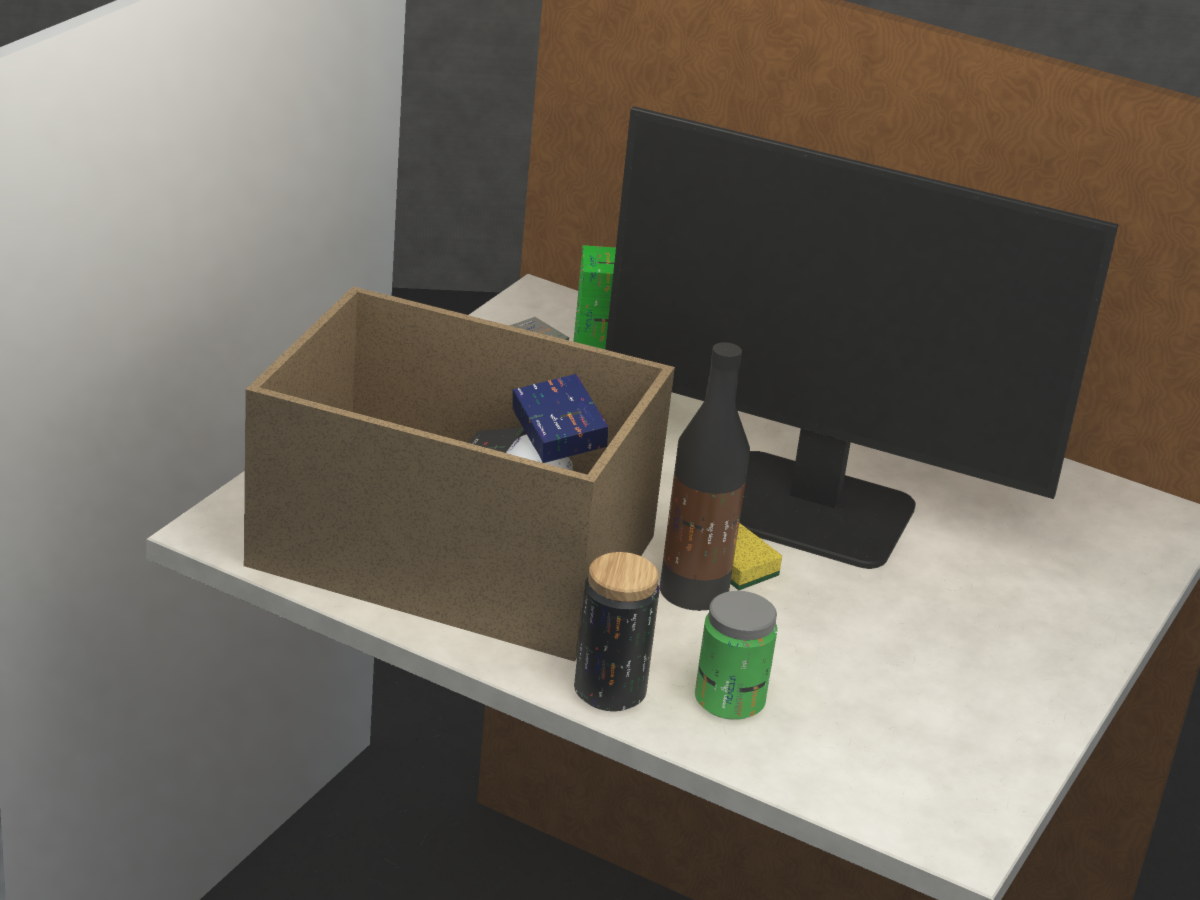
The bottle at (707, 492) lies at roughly 2.35 m from the camera.
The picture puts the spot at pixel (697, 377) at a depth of 2.59 m.
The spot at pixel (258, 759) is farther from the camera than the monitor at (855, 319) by 0.86 m.
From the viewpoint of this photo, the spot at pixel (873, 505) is 2.62 m away.
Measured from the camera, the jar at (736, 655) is 2.22 m away.
